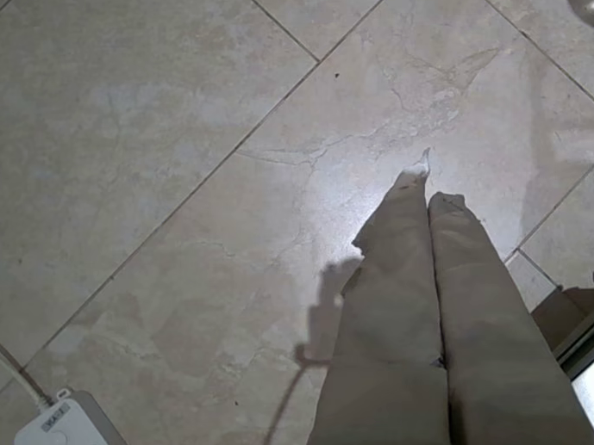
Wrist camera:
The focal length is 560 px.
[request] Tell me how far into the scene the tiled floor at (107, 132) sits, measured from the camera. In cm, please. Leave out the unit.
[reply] 75.2
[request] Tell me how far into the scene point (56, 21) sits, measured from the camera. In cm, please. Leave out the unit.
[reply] 76.8
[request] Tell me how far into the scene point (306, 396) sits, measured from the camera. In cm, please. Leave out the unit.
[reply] 70.3
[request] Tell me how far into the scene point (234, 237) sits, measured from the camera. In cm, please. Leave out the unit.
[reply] 72.3
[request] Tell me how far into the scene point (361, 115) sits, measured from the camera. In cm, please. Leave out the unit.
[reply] 70.9
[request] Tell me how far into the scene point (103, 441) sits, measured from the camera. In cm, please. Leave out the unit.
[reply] 71.1
